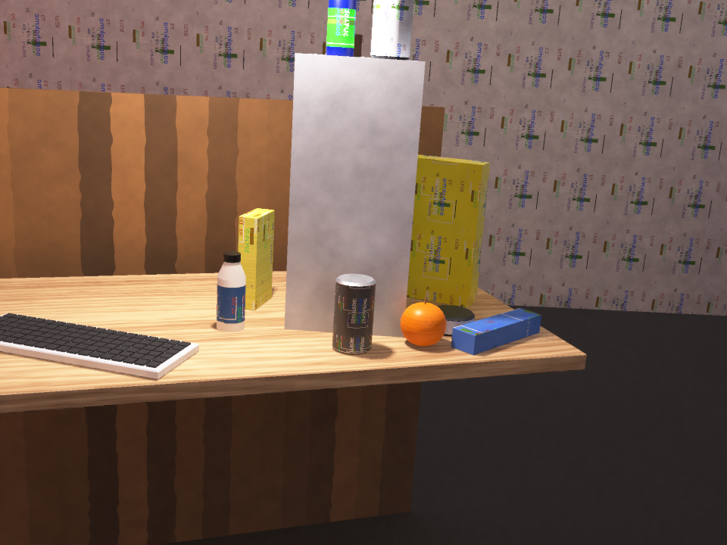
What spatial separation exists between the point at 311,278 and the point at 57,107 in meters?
0.697

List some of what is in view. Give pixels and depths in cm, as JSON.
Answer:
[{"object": "keyboard", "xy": [92, 346], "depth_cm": 125.6}]

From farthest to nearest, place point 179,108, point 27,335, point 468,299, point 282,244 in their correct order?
point 282,244, point 179,108, point 468,299, point 27,335

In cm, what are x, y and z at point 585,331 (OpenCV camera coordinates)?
(105.5, 27.8, 387.4)

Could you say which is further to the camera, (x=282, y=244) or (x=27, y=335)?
(x=282, y=244)

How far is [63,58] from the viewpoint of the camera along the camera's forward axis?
3.818 meters

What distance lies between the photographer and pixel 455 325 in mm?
1448

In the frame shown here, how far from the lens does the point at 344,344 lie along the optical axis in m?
1.332

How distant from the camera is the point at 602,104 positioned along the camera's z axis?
13.010 feet

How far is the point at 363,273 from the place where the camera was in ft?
4.624

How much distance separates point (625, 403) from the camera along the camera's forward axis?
10.041ft

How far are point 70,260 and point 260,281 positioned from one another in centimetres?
49.8

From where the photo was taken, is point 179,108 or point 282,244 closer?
point 179,108

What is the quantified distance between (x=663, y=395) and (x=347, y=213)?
221.1 cm

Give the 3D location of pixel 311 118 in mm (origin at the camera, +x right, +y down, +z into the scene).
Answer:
(-85, -254, 1345)

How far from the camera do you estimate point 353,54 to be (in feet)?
4.581

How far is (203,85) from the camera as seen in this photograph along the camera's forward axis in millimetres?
3873

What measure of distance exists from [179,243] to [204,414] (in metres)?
0.428
